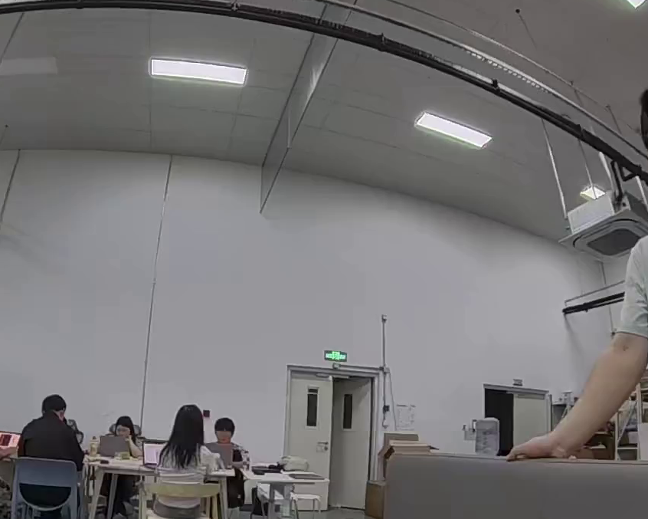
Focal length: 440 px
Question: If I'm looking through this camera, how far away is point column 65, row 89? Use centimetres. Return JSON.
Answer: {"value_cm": 524.1}

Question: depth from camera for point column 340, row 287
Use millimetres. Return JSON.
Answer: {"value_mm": 7125}

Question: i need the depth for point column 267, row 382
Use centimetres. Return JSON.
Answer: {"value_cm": 609.4}

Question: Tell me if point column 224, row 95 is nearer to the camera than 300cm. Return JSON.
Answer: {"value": false}

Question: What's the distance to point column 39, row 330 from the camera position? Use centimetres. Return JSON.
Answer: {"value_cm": 519.8}

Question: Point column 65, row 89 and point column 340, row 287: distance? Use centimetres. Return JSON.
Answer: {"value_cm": 514.3}

